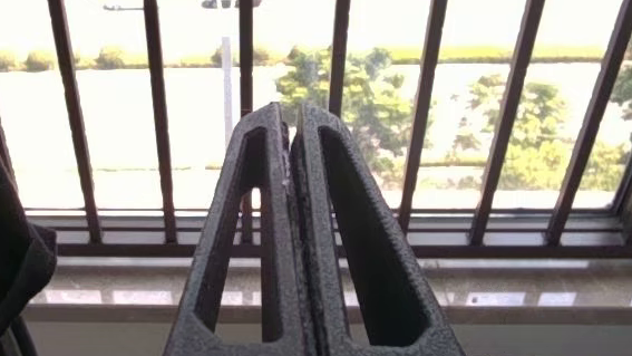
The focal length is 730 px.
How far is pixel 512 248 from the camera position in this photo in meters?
1.266

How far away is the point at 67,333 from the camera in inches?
48.71

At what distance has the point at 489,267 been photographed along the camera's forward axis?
1311mm

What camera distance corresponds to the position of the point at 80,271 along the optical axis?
1.245m

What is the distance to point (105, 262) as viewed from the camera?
1.257 metres

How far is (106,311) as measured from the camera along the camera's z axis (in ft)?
3.941

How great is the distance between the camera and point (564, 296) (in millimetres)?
1275
